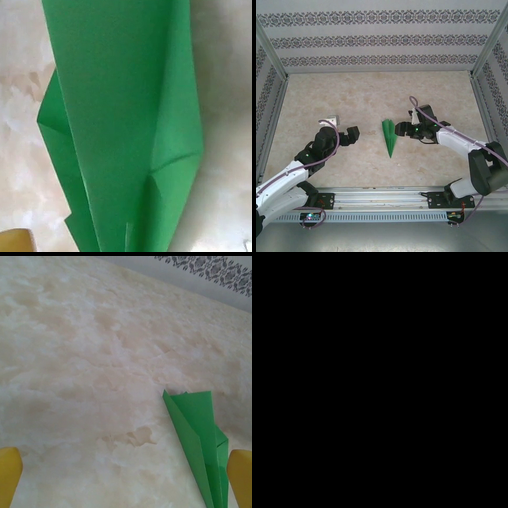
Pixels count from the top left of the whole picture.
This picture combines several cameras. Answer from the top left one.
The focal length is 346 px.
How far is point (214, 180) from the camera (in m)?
0.163
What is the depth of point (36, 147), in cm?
23.4
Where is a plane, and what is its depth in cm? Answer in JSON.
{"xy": [123, 139], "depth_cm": 15.9}
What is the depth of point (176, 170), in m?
0.156
